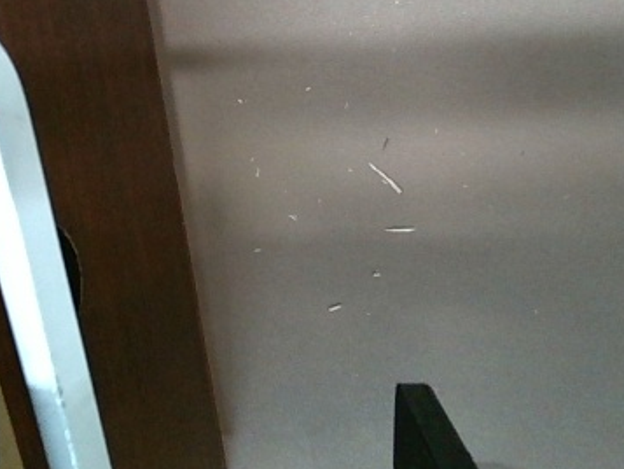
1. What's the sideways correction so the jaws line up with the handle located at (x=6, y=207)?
Left: 3.1 centimeters
